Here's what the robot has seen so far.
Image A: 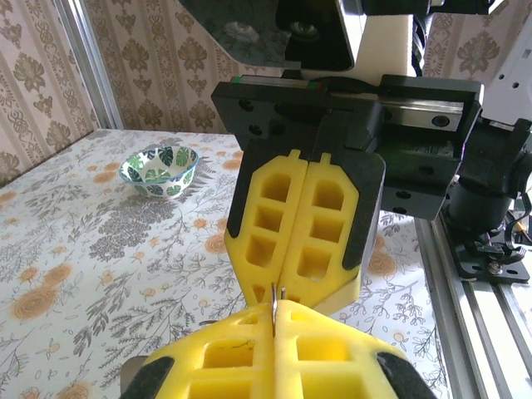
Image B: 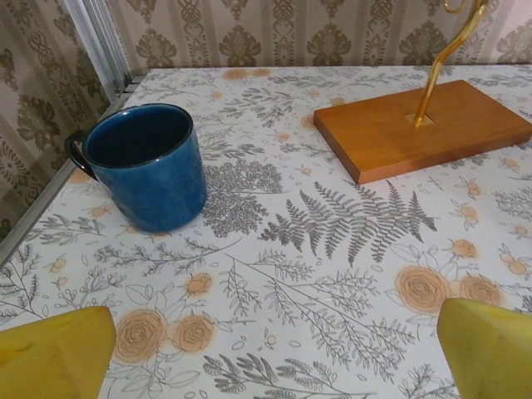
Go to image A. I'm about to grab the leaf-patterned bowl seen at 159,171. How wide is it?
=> I'd estimate 0.119m.
